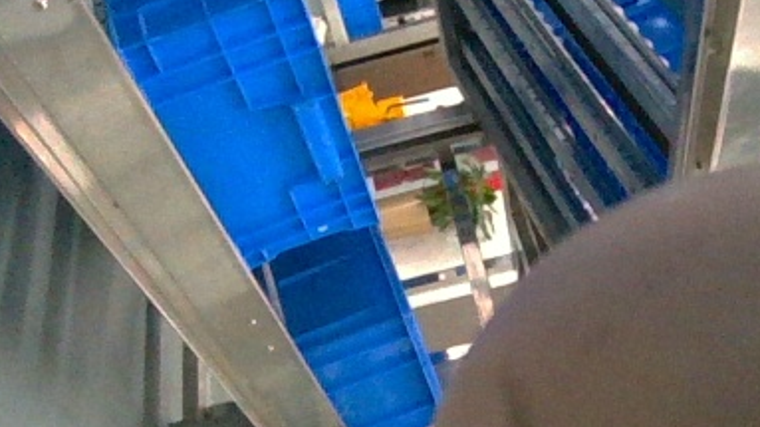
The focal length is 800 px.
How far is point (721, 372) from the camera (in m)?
0.071
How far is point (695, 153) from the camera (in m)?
0.806
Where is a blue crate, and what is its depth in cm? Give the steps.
Pixel: (380, 366)
Edge pixels: (305, 360), (412, 317)
Size in the image = √((412 - 305)² + (360 - 317)²) = 115 px
Physical size ≈ 14.8 cm
Distance from the camera = focal length × physical size / size in the image = 800 × 14.8 / 115 = 103.0 cm
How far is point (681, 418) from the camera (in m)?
0.071
